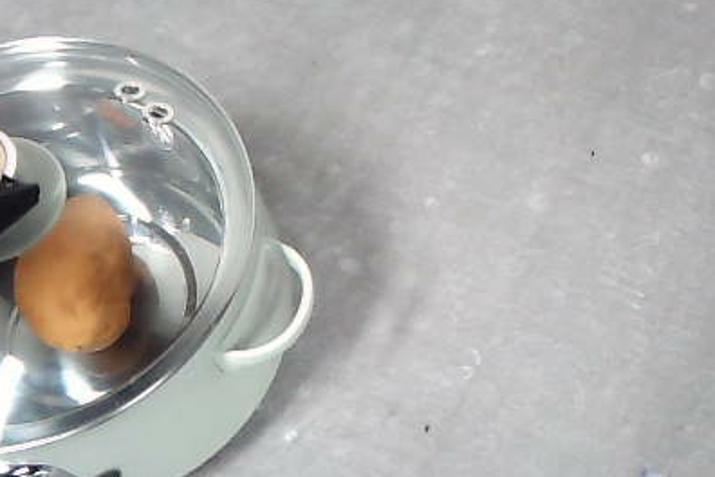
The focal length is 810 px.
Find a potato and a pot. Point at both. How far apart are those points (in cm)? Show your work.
Potato: pixel (74, 277), depth ≈ 44.6 cm
Pot: pixel (181, 418), depth ≈ 42.4 cm
Difference across the image ≈ 9.8 cm
Depth difference = 44.6 - 42.4 = 2.2 cm
Total distance = √(difference across the image² + depth difference²) = √(9.8² + 2.2²) = 10.0 cm
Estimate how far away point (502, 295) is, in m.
0.543
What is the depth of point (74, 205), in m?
0.469
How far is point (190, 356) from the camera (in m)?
0.393
